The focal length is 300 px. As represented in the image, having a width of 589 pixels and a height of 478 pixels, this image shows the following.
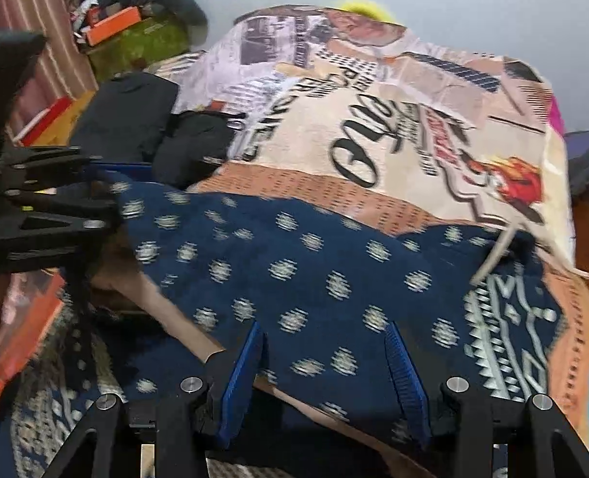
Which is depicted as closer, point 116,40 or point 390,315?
point 390,315

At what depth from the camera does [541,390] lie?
10.3 centimetres

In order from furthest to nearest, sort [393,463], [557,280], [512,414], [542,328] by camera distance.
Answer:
[557,280] > [542,328] > [393,463] > [512,414]

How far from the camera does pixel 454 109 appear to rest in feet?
1.46

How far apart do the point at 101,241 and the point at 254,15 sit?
66.5cm

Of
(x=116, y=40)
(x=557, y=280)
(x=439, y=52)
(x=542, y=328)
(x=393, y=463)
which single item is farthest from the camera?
(x=116, y=40)

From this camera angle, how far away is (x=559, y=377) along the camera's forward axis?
0.13 meters

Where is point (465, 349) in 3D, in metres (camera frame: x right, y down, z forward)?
(0.086, 0.055, 0.126)

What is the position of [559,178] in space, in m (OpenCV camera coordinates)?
(0.485, -0.123, 0.382)

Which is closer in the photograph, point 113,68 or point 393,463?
point 393,463

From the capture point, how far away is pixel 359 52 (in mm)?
511

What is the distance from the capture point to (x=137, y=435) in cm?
6.1

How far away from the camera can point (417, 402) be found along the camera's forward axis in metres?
0.07

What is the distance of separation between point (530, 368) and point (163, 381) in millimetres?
221

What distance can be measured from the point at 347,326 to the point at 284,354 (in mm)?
30

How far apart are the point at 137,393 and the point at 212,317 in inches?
4.02

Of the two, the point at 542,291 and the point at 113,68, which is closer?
the point at 542,291

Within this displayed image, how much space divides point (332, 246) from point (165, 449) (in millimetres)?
117

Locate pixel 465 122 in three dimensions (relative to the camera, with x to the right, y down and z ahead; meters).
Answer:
(0.292, -0.210, 0.432)

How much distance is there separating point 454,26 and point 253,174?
1258 millimetres

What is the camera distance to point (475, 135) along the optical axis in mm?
413

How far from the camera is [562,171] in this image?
0.39 metres

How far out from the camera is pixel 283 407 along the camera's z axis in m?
0.13
